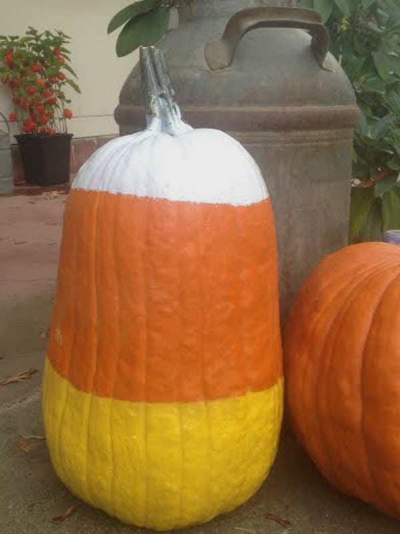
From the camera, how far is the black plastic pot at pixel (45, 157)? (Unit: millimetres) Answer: 3962 millimetres
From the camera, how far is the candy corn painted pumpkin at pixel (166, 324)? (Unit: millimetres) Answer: 1189 millimetres
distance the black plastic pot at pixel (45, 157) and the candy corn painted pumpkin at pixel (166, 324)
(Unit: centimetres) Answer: 286.4 centimetres
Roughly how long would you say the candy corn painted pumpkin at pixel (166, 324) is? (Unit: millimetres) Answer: 540 millimetres
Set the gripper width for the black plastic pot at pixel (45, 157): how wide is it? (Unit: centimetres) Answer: 23.7 centimetres
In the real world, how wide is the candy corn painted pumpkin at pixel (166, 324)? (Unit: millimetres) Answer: 257 millimetres
